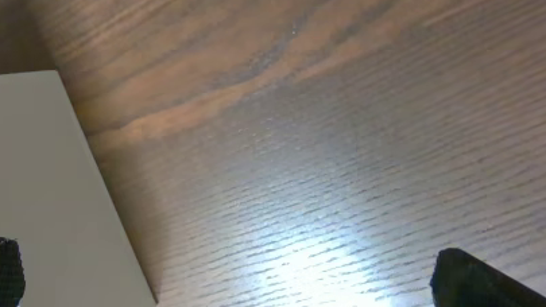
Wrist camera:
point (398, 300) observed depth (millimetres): 281
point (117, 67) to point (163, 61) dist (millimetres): 35
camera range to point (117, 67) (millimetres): 283
